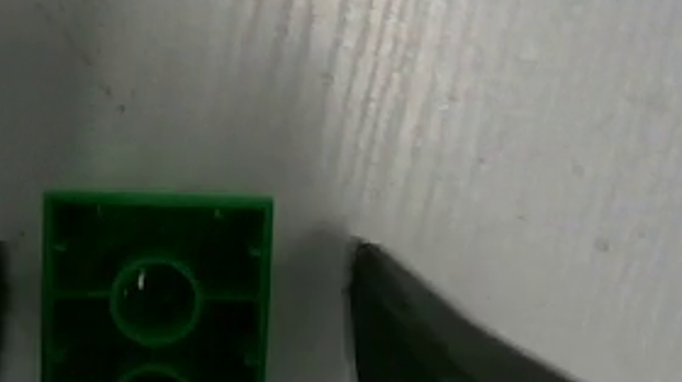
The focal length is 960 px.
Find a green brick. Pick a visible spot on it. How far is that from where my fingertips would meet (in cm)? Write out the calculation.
Where the fingertips would meet: pixel (174, 264), depth ≈ 14.9 cm
Green brick: pixel (152, 278), depth ≈ 13.5 cm
Forward = object depth − fingertip depth = 13.5 − 14.9 = -1.4 cm
Right of the fingertips ≈ -0.3 cm
Down from the fingertips ≈ 0.1 cm
Straight-line distance = √(forward² + right² + down²) = √((-1.4)² + (-0.3)² + 0.1²) = 1.4 cm
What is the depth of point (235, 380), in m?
0.138
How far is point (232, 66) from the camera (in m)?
0.149
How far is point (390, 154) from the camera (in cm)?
15.2
